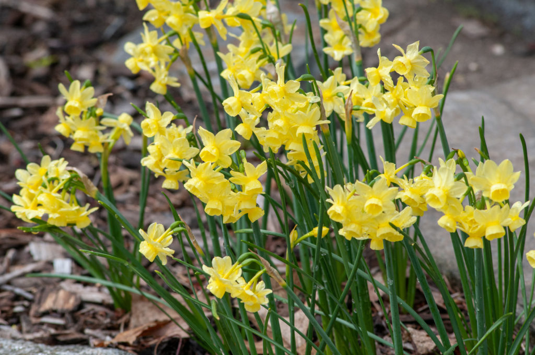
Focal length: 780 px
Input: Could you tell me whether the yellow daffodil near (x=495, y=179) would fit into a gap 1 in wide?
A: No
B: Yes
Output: A: No
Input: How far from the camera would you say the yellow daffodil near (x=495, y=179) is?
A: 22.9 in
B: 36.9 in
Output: A: 22.9 in
